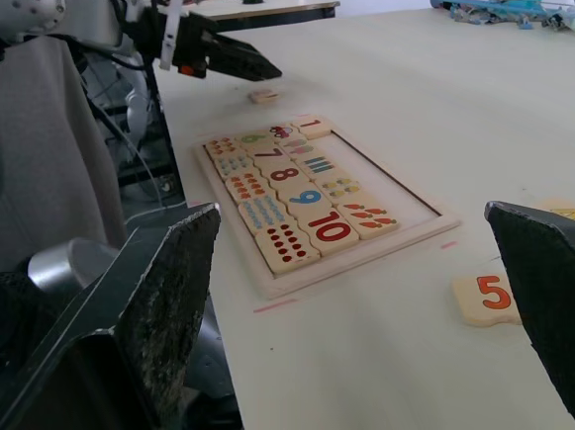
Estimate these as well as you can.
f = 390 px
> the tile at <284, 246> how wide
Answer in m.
About 0.028 metres.
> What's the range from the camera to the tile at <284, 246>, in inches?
About 8.7 inches.
